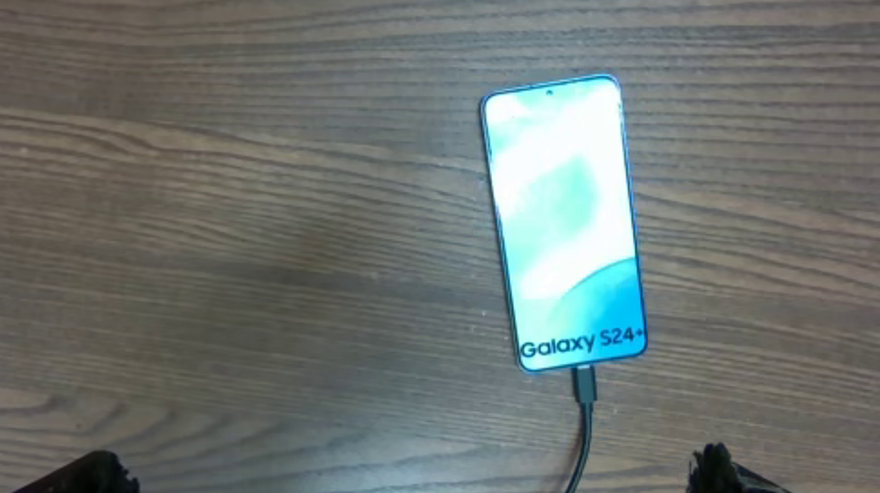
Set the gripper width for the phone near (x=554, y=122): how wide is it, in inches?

about 2.9 in

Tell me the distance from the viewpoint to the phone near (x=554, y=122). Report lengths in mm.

about 319 mm

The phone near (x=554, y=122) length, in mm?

about 157 mm

